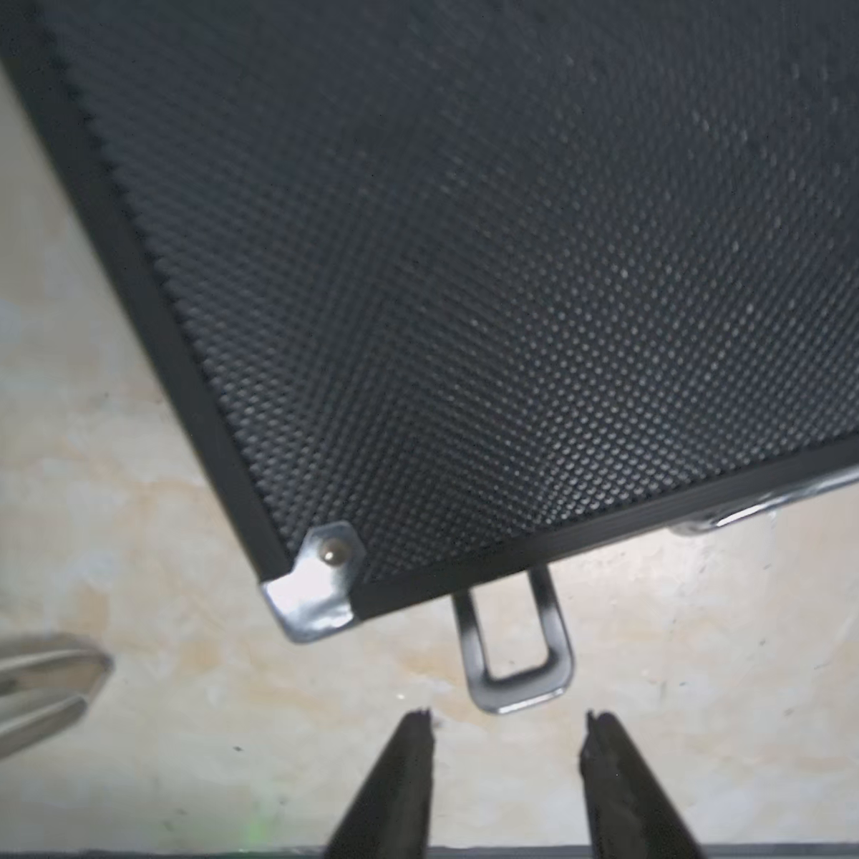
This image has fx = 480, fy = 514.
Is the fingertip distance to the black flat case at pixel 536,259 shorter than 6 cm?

no

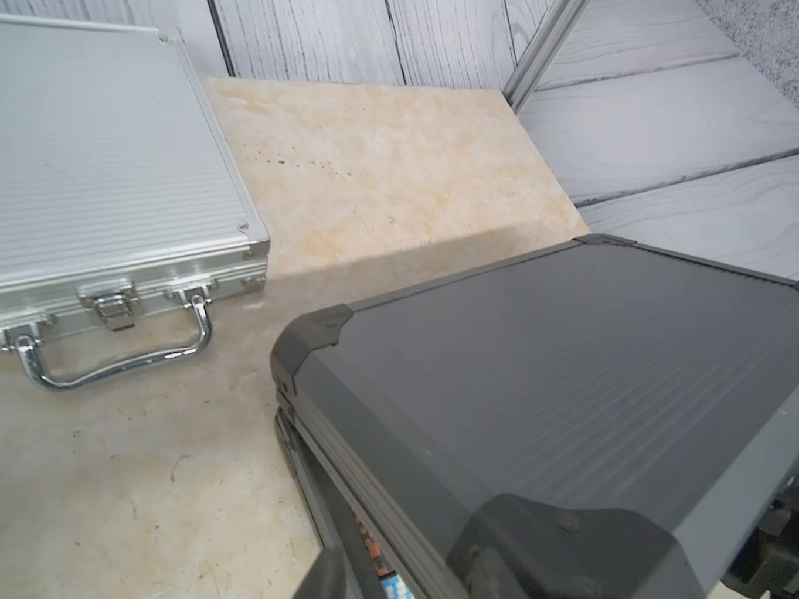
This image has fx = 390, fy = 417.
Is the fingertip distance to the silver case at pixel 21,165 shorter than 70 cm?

yes

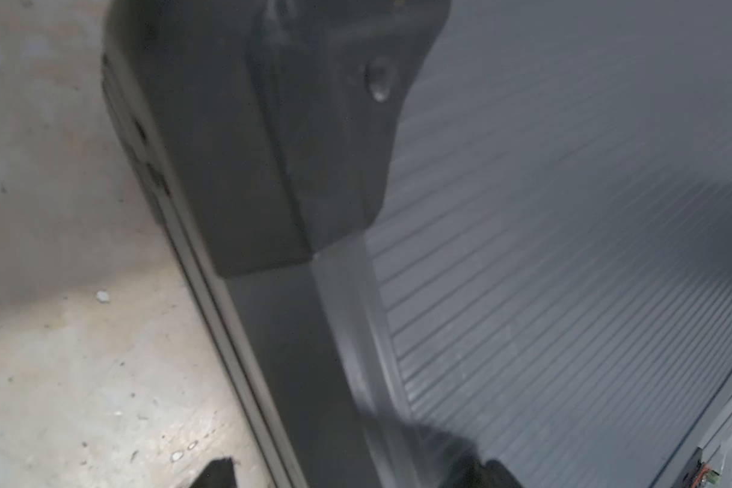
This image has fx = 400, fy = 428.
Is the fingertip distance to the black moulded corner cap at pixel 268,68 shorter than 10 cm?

yes

